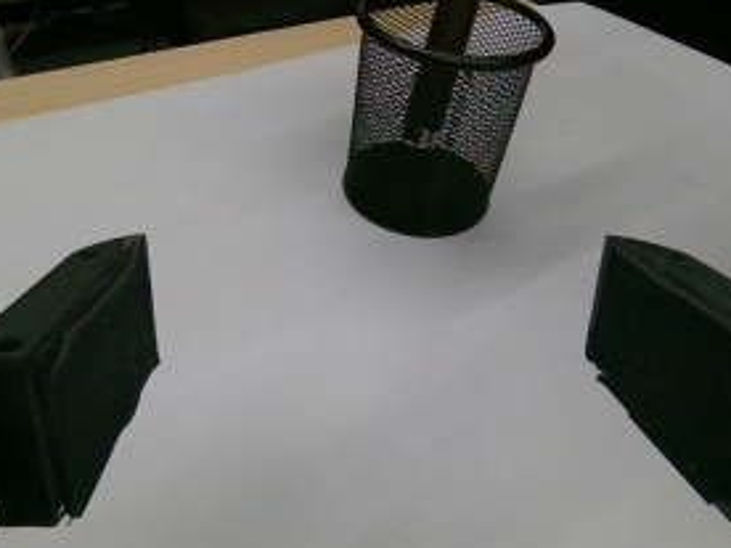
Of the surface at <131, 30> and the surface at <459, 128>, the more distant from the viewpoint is the surface at <131, 30>.
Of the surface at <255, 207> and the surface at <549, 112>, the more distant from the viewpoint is the surface at <549, 112>.
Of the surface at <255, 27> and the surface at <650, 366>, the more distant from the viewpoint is the surface at <255, 27>.
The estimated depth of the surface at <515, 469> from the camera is 22 cm.
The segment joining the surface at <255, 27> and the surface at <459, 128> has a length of 86 cm.
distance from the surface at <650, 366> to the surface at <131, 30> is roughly 213 cm
